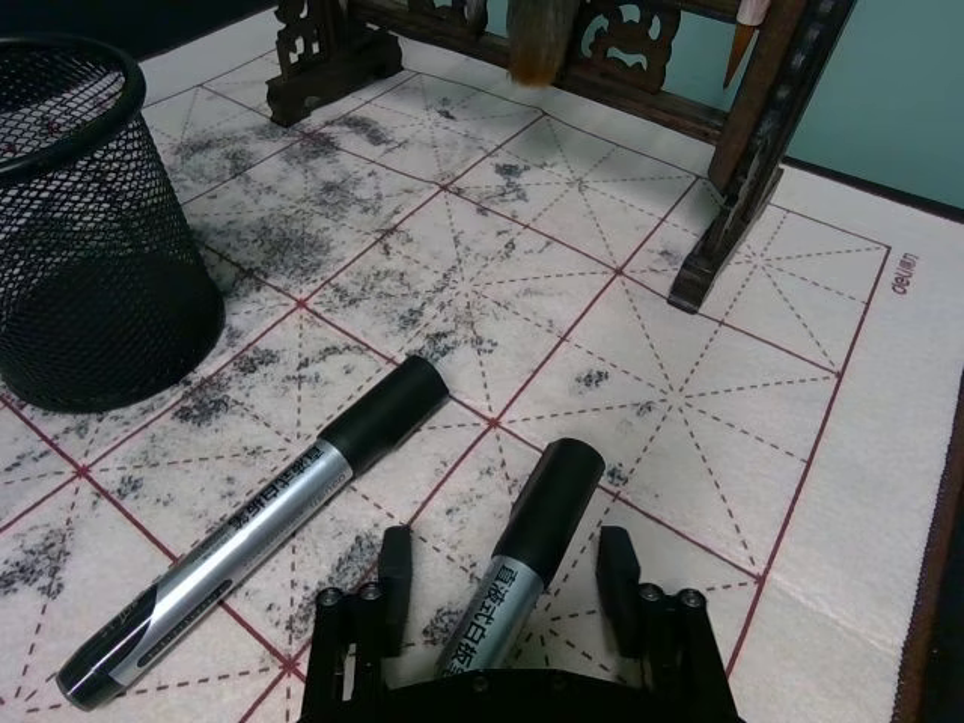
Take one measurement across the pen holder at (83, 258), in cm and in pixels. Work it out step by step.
Actual span ≈ 12.2 cm
Edge pixels: (112, 47), (112, 408)
Span in the image = 408 − 47 = 361 px
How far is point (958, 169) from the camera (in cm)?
30.9
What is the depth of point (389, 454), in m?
0.208
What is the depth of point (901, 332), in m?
0.251
